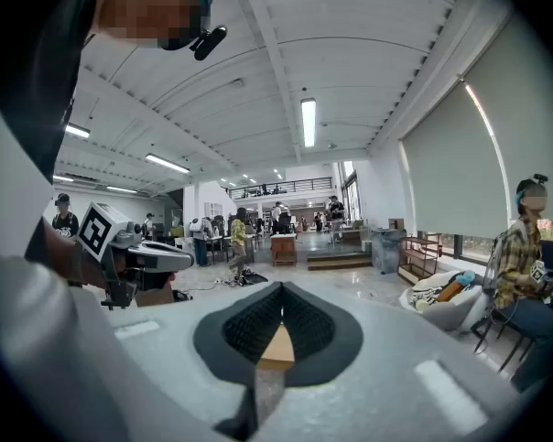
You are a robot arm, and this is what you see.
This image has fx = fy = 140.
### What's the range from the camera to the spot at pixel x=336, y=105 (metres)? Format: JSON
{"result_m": 1.72}

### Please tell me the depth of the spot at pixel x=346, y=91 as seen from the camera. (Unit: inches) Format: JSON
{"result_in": 55}

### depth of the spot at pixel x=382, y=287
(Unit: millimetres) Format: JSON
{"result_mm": 1740}

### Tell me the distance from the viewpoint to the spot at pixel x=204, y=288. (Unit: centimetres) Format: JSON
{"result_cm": 230}

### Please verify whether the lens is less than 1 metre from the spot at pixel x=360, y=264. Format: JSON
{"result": false}

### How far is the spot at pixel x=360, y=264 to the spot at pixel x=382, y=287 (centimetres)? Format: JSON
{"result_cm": 108}

